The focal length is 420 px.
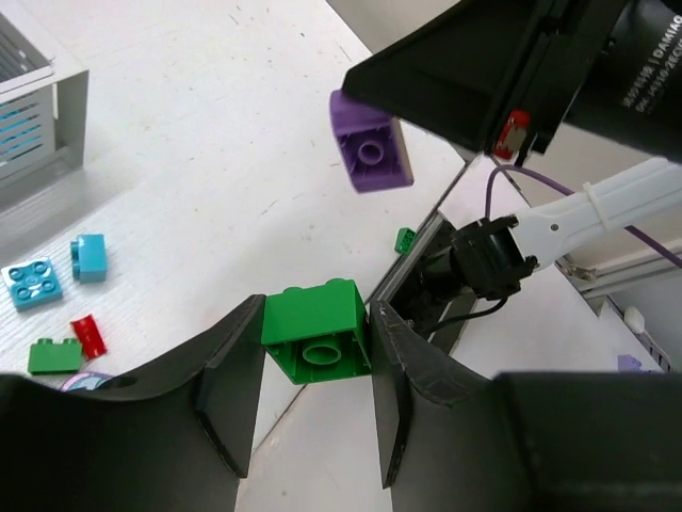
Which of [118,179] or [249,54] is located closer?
[118,179]

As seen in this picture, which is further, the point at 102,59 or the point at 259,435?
the point at 102,59

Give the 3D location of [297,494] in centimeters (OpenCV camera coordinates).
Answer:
(-3.2, 21.3, 37.8)

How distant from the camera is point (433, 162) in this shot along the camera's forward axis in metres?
0.65

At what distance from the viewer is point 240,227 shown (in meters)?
0.44

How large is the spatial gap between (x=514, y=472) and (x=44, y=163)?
0.43m

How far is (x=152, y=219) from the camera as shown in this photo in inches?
15.70

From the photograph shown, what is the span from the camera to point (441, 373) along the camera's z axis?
0.261ft

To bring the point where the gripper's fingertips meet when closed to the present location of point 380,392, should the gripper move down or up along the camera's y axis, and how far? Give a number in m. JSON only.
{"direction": "down", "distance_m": 0.018}

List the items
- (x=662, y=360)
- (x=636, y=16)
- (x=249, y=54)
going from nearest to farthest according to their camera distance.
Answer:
(x=636, y=16), (x=249, y=54), (x=662, y=360)

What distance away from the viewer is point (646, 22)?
14.4cm

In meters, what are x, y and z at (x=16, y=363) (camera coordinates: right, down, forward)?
(-0.237, 0.077, 0.310)

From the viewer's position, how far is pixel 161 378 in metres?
0.08

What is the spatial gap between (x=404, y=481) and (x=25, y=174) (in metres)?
0.41

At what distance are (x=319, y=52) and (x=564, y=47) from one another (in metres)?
0.51

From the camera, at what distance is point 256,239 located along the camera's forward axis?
1.473ft

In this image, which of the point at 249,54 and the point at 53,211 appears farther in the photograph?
the point at 249,54

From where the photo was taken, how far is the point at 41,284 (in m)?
0.32

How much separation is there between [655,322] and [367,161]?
85.4cm

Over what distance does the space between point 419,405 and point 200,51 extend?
54.0 centimetres

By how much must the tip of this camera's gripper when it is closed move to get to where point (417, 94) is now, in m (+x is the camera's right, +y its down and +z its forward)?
(0.044, -0.093, 0.042)

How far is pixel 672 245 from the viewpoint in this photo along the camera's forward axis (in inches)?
23.69

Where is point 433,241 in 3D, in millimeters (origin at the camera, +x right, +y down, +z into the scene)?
(137, -25, 572)

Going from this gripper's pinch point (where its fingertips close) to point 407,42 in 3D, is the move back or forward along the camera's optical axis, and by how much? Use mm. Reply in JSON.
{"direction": "forward", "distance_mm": 37}

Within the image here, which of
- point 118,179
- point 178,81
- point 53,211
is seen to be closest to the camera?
point 53,211

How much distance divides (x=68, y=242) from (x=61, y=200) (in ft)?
0.13

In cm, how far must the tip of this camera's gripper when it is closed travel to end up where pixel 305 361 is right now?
2.1
